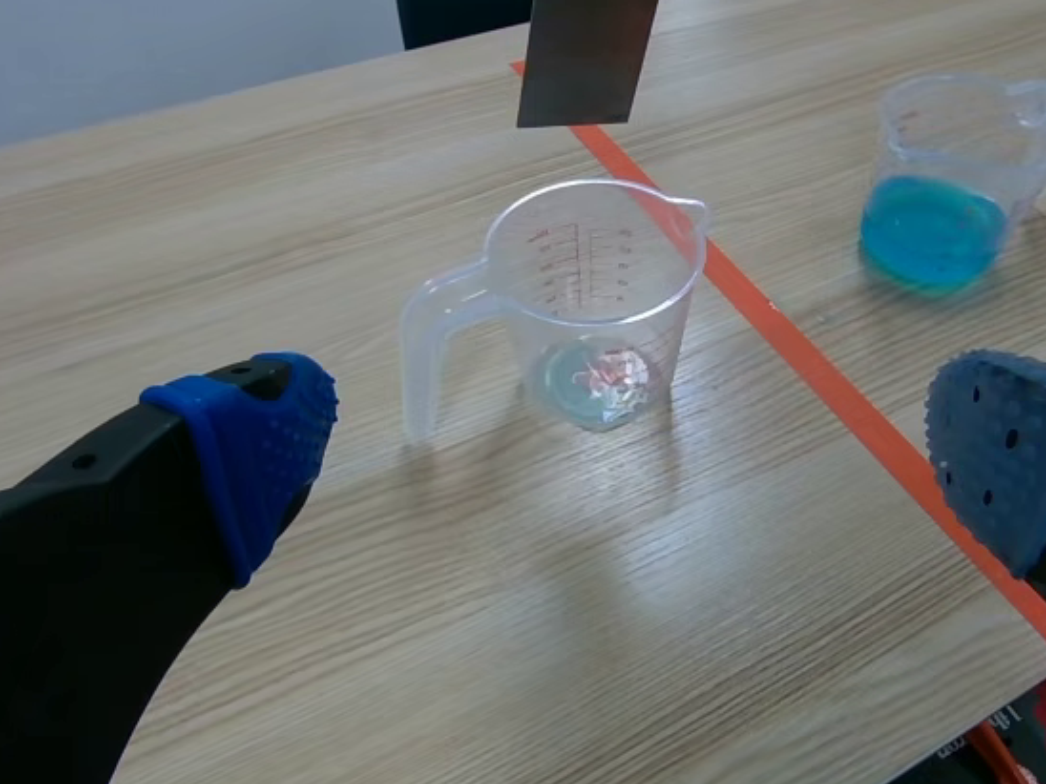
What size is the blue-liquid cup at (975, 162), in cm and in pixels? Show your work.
Physical span: about 11.6 cm
Edge pixels: (955, 288), (990, 79)
Span in pixels = sqrt((990 - 955)^2 + (288 - 79)^2) = 212 px
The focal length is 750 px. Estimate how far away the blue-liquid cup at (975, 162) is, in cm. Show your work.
Depth = focal length * physical span / span in pixels = 750 * 11.6 / 212 = 41.0 cm
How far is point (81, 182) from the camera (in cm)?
51.0
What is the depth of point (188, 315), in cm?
41.9
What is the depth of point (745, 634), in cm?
29.2
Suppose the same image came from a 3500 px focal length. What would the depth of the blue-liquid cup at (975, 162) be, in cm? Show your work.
Depth = focal length * physical span / span in pixels = 3500 * 11.6 / 212 = 191.5 cm
